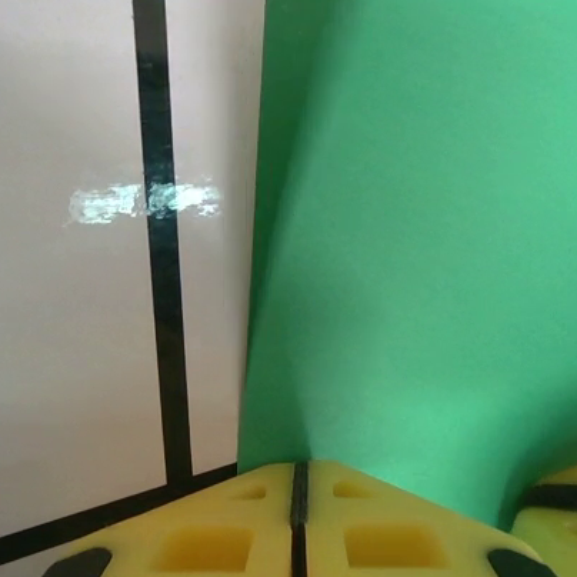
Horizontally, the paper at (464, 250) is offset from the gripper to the right.
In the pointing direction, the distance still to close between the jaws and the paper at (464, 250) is 23 millimeters.
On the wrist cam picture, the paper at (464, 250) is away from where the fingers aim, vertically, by 33 millimeters up.
